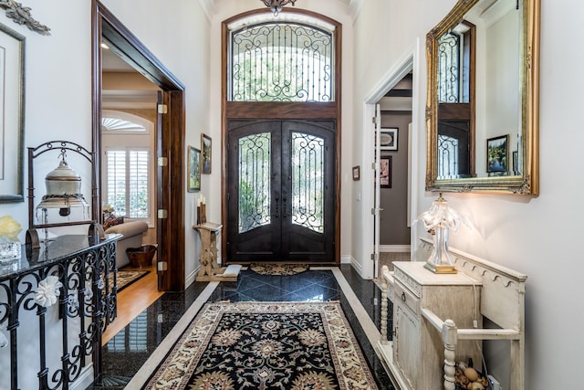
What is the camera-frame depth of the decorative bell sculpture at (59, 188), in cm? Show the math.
Opposite edges: (62, 152), (62, 216)
Actual size across the view ≈ 33.3 cm
Size in the image = 216 - 152 = 64 px
Focal length ≈ 310 px
Distance = focal length * actual size / size in the image = 310 * 33.3 / 64 = 161.3 cm
